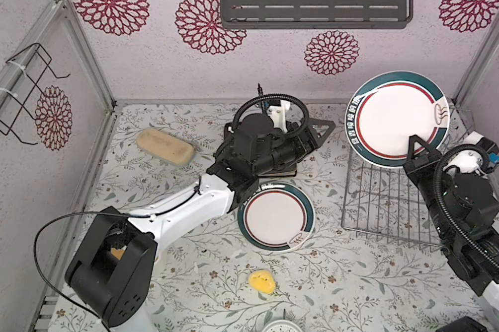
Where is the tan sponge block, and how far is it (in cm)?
(156, 143), 107.6 cm
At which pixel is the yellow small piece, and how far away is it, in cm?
(262, 281), 84.1 cm
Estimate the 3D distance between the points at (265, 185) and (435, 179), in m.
0.521
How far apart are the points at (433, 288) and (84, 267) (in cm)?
75.4
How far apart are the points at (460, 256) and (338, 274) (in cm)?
37.8
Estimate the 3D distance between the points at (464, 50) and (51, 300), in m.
1.307
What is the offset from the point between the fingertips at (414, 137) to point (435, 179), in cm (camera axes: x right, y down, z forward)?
-3.6, 6.3, -17.4
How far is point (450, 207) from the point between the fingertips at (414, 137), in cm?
21.6
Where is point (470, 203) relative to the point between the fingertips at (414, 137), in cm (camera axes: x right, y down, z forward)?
0.0, 9.4, -20.5
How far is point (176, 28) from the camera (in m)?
1.058
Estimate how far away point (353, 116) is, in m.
0.785
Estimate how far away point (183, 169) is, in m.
1.062
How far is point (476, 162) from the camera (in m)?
0.633
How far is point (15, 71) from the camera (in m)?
0.779
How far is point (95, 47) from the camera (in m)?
1.102
